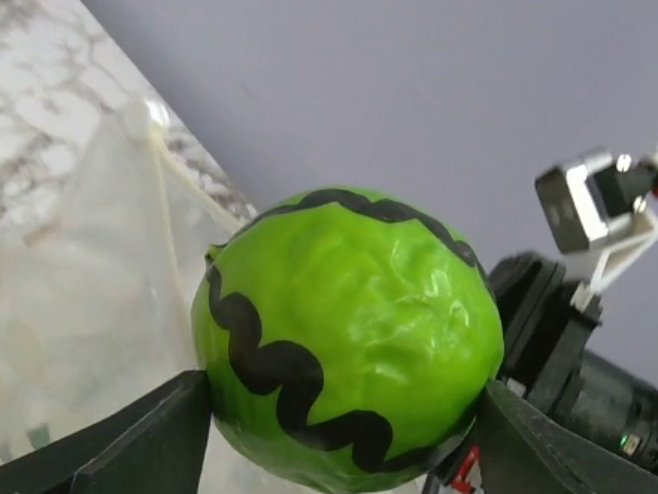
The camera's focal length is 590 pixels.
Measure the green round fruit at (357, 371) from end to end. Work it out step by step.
Real size: about 7.0 cm
Edge pixels: (309, 193), (389, 487)
Apparent size = sqrt((389 - 309)^2 + (487 - 193)^2) = 305 px
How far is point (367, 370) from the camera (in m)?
0.120
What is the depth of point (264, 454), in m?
0.134
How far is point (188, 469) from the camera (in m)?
0.133
